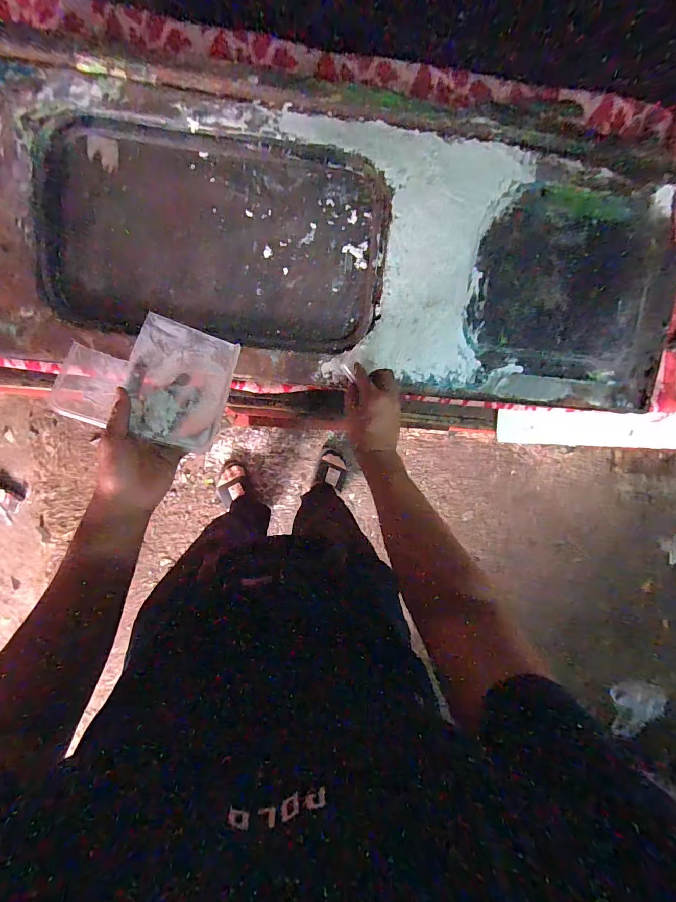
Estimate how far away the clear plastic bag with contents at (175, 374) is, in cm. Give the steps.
Edge pixels: (195, 329), (157, 443)
Real size ≈ 13.7 cm
Apparent size = sqrt((195 - 157)^2 + (443 - 329)^2) = 120 px
Focal length ≈ 400 px
Depth = focal length * real size / apparent size = 400 * 13.7 / 120 = 45.7 cm
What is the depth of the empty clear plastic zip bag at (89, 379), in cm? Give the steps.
Edge pixels: (101, 352), (73, 420)
Real size ≈ 7.7 cm
Apparent size = sqrt((101 - 73)^2 + (420 - 352)^2) = 74 px
Depth = focal length * real size / apparent size = 400 * 7.7 / 74 = 41.6 cm
